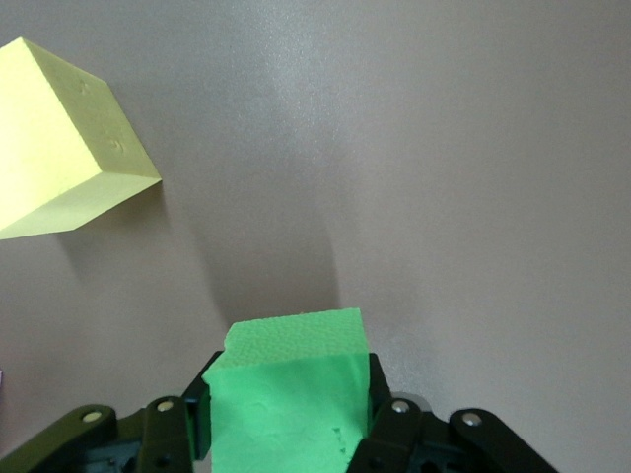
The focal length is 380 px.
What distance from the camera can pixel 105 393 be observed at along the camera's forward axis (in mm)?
230

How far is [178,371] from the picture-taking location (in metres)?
0.229

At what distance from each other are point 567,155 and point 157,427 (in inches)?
9.50

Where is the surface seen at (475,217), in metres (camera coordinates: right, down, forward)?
(0.091, -0.014, 0.222)

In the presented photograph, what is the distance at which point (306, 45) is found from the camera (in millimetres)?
209

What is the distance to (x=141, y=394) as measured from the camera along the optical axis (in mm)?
230

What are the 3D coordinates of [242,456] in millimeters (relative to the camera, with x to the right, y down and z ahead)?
(-25, 72, 126)

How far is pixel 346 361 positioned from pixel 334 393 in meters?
0.011

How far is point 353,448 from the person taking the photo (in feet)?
0.414

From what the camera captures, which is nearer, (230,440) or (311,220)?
(230,440)

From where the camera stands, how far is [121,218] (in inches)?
8.59

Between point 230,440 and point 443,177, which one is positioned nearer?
point 230,440

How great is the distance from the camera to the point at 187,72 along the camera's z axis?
210 mm

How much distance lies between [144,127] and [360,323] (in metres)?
0.162

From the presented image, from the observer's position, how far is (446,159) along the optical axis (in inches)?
8.56

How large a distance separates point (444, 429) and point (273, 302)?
0.137 meters
